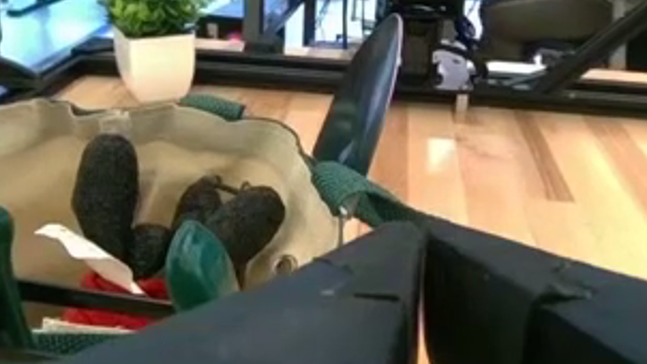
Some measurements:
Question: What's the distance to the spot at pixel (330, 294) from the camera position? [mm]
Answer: The spot at pixel (330, 294) sits about 70 mm away.

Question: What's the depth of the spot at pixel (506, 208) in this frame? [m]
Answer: 0.526 m from the camera.

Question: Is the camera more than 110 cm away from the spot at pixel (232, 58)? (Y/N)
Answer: N

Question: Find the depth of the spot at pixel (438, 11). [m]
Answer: Somewhere near 0.699 m.

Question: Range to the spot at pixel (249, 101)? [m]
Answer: It's roughly 0.712 m from the lens.

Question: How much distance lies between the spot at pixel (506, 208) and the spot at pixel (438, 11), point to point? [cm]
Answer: Just about 26.1 cm.

